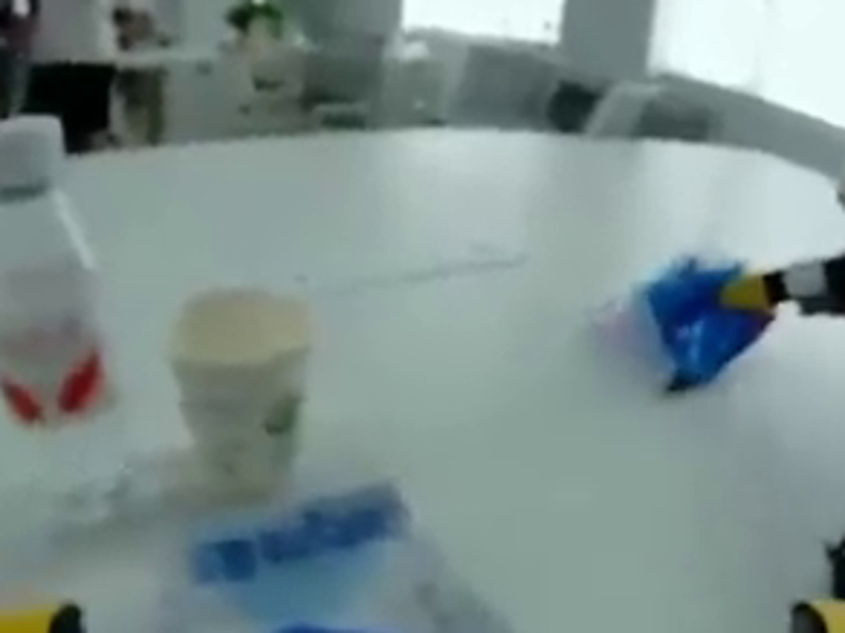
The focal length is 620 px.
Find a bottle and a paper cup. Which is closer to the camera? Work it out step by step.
Bottle: pixel (39, 273), depth: about 18.5 cm
Paper cup: pixel (238, 339), depth: about 25.4 cm
Depths: 18.5 < 25.4
Closer to the camera: bottle
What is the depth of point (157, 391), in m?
0.334
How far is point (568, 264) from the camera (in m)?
0.584
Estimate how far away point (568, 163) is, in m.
1.021
